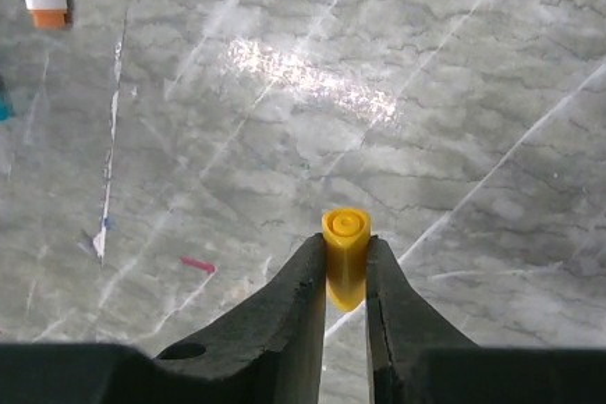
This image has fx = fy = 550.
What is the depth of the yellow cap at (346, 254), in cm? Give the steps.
Real size ≈ 2.9 cm
Opposite edges: (346, 209), (346, 311)
Size in pixels = 311 - 209 = 102 px
Distance from the camera = focal length * real size / size in pixels = 550 * 2.9 / 102 = 15.6 cm
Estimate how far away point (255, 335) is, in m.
0.083
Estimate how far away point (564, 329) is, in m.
0.192
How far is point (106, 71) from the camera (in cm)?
20.9
